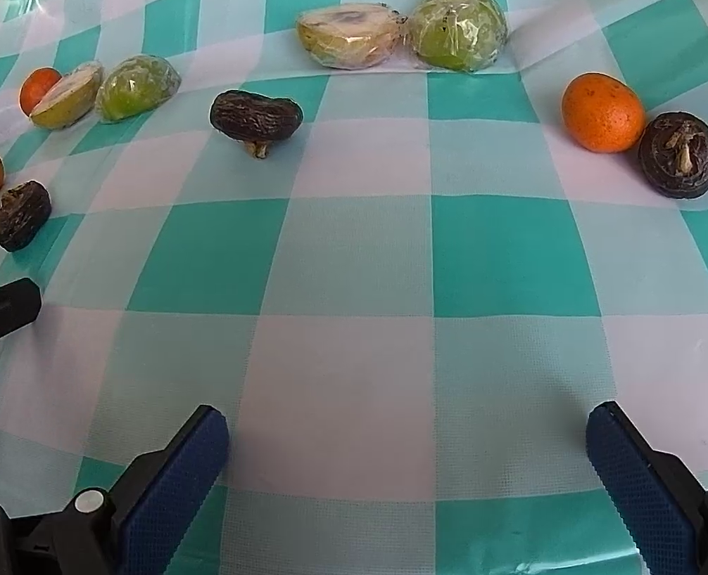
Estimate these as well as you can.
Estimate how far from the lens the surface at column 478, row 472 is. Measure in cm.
~10.4 centimeters
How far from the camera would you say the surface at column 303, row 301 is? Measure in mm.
~144 millimeters
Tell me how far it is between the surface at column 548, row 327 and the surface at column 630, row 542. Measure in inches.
~2.8 inches
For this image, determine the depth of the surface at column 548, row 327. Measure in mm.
~126 millimeters
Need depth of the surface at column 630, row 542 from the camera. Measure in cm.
~8.3 centimeters
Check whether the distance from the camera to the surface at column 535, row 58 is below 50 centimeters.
yes
